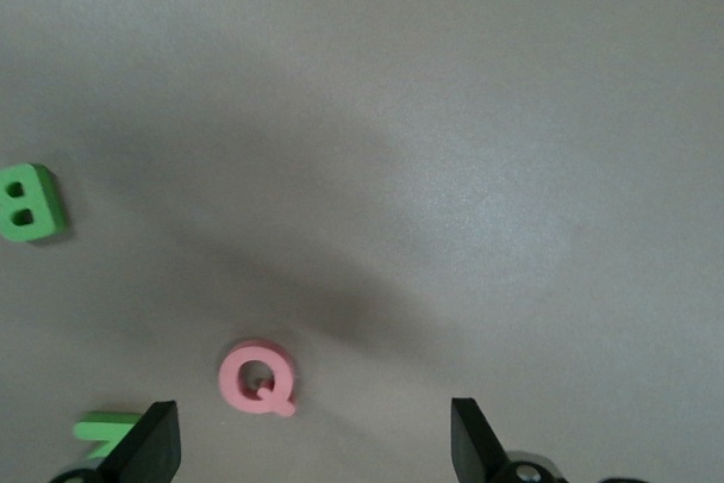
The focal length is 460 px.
Operator: Is the green letter at pixel 29,214 left or right of the gripper, and by how much? Round it.
Robot: 13 cm to the left
Operator: Measured only along the gripper's pointing direction, how far away from the fingertips is the green letter at pixel 29,214? Round it.
Robot: 5 cm
Operator: What's the distance from my viewpoint to the pink letter at pixel 273,396? Round it.
Robot: 21 cm
Operator: Should the end effector go left or right so it's aligned with the pink letter at pixel 273,396?
Robot: left
